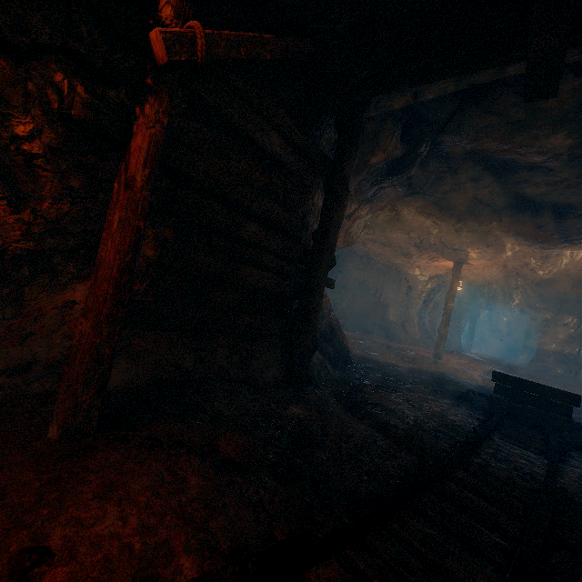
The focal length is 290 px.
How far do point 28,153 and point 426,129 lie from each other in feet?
19.4

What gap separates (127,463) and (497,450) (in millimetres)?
4032

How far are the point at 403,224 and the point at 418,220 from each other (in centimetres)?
59

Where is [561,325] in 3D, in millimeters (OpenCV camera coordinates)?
(17722, 2234, 19062)

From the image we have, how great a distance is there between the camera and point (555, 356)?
18953mm

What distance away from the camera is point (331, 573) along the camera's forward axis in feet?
4.67

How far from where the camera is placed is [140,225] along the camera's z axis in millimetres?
2088

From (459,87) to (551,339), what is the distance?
73.3 ft

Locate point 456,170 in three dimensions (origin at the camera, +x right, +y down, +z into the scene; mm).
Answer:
(3798, -2758, 6660)

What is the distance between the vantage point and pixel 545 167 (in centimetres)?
589

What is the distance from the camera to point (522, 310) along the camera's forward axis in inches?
905

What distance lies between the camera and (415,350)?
49.7 ft

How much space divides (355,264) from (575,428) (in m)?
16.3

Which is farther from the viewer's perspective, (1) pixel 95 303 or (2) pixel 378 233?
(2) pixel 378 233

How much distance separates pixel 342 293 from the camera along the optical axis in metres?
21.6

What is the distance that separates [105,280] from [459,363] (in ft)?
50.5

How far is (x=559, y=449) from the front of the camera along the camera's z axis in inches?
159

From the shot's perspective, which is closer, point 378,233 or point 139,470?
point 139,470

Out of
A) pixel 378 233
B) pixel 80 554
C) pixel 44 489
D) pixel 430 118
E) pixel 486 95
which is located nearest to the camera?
pixel 80 554

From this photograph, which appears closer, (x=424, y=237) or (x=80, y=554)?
(x=80, y=554)

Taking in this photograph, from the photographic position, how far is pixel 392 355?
11.1 meters

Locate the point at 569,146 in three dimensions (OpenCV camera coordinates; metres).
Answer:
(4.76, -2.46, 4.97)

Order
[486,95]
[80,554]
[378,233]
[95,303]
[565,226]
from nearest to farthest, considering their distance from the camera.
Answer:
[80,554] → [95,303] → [486,95] → [565,226] → [378,233]
